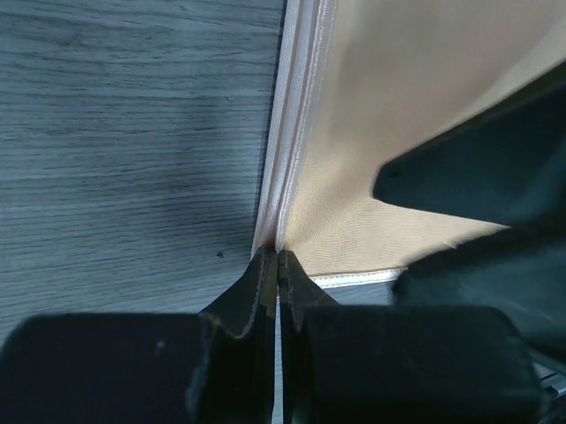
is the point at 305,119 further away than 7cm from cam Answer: yes
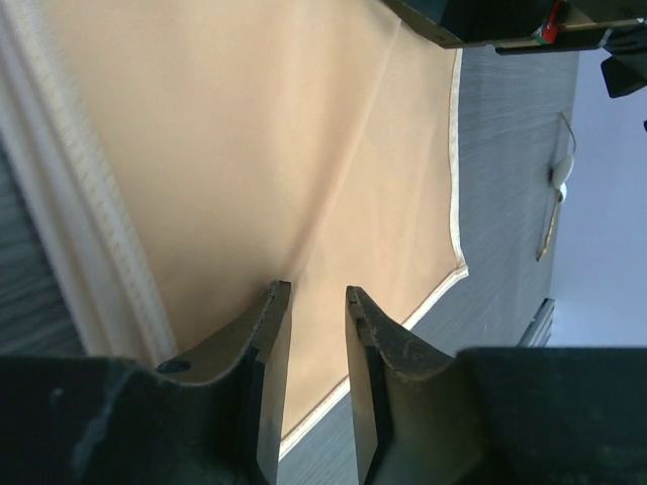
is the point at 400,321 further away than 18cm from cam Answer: yes
